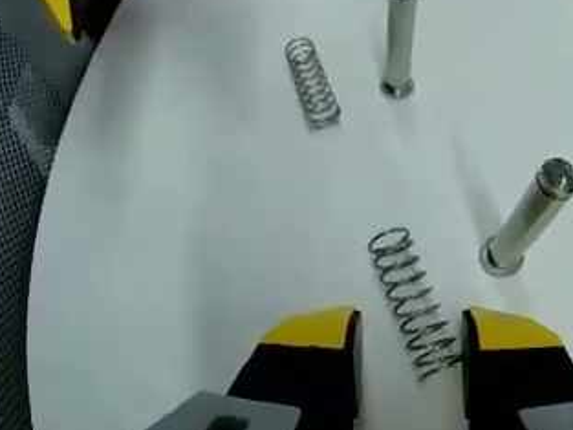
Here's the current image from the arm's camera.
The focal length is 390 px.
**Question:** Need the camera-distance difference: the point at (330, 96) minus the point at (513, 172). Answer in cm. No need to be exact.
**Answer:** 3 centimetres behind.

**Question:** Need the camera-distance difference: the point at (143, 129) minus the point at (453, 350). Answer in cm. No need to be exact.
**Answer:** 8 centimetres behind.

**Question:** Need the camera-distance difference: the point at (116, 61) minus the point at (454, 313). Answer in cm. No need to be exact.
**Answer:** 11 centimetres behind.

**Question:** Distance of the point at (542, 273) from the lens? Answer in cm. No need to be exact.
**Answer:** I'd estimate 12 centimetres.

**Question:** How distant is the point at (330, 96) from the point at (454, 313)? Answer in cm. No need to be exact.
**Answer:** Straight line: 11 centimetres.

**Question:** Estimate the real-world distance between the point at (453, 350) and the point at (542, 273). Answer in cm. No need to be exact.
**Answer:** It comes to 5 centimetres.

